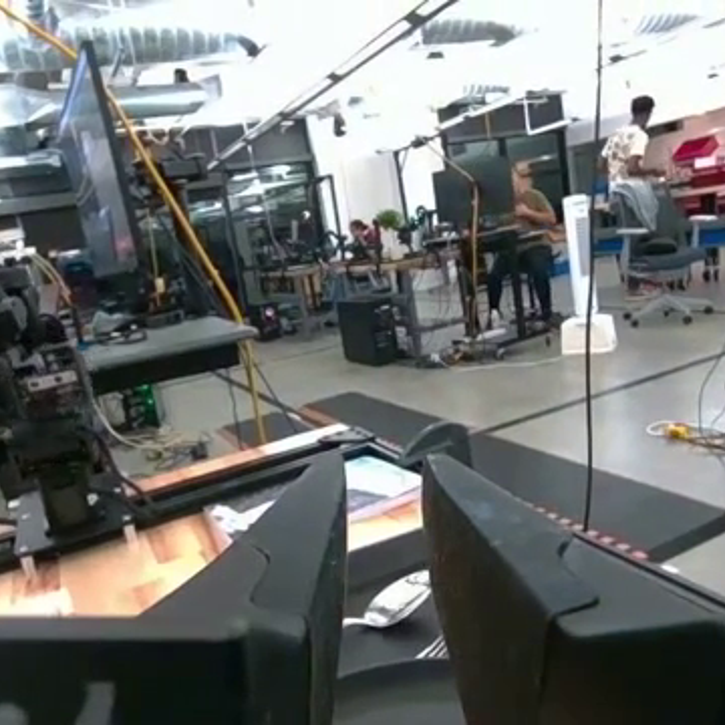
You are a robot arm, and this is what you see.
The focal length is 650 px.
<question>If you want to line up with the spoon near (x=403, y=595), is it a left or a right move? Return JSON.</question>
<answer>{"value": "right"}</answer>
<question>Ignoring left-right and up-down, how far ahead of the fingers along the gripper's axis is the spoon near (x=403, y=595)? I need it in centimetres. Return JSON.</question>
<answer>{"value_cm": 32.4}</answer>
